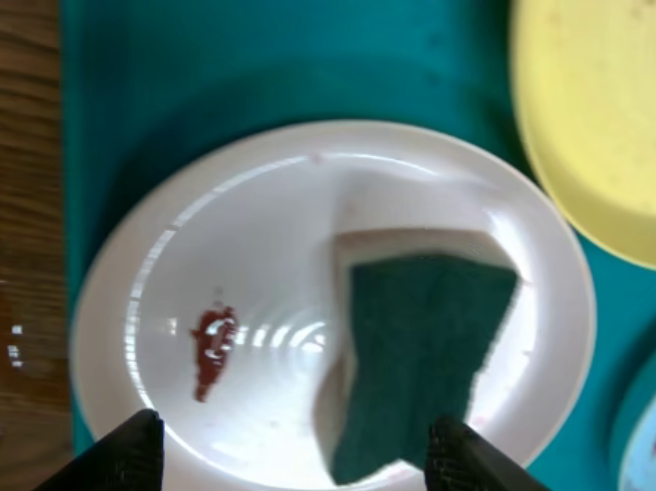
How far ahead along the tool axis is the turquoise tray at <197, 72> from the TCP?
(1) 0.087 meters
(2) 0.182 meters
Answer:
1
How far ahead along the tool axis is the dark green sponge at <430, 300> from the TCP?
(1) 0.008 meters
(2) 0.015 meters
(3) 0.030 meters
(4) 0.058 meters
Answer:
4
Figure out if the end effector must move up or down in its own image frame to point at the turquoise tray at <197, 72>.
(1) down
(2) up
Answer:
2
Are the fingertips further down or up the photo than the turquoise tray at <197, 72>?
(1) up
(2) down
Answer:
2
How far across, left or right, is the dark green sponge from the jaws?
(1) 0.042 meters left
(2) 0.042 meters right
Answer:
2
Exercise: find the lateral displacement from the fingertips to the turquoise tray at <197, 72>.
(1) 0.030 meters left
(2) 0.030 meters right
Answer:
1
